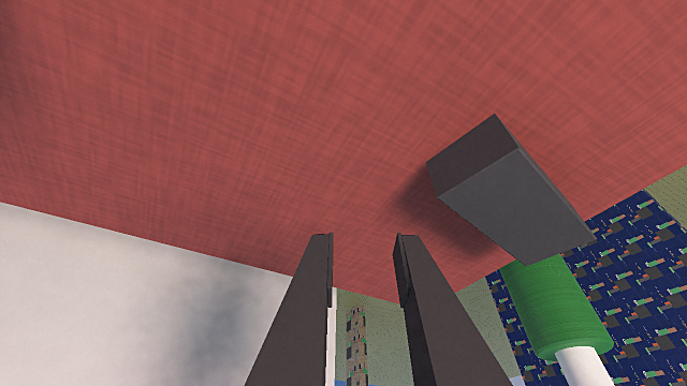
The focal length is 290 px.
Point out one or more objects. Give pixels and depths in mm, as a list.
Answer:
- box [506,194]: 152 mm

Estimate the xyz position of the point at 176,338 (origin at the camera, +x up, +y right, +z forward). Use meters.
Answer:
(-0.207, -0.237, 0.410)

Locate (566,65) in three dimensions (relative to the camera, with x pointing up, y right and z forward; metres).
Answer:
(0.060, 0.105, 0.135)

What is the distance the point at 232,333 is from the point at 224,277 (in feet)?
0.309

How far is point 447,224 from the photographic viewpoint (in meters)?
0.220

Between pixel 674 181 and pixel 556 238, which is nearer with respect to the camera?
pixel 556 238

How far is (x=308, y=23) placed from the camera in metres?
0.123

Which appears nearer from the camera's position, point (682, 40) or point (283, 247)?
point (682, 40)

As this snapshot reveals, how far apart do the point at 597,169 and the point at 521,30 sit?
0.114m

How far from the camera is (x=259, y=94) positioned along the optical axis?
146mm

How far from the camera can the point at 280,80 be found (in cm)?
14.1

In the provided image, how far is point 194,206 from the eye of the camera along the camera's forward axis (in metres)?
0.207

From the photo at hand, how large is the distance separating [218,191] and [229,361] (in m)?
0.346

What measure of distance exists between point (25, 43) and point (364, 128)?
0.161m

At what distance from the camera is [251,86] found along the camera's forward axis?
0.470 feet

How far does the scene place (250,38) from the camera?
0.418 ft

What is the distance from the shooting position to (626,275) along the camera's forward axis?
889mm

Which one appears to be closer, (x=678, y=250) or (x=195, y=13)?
(x=195, y=13)
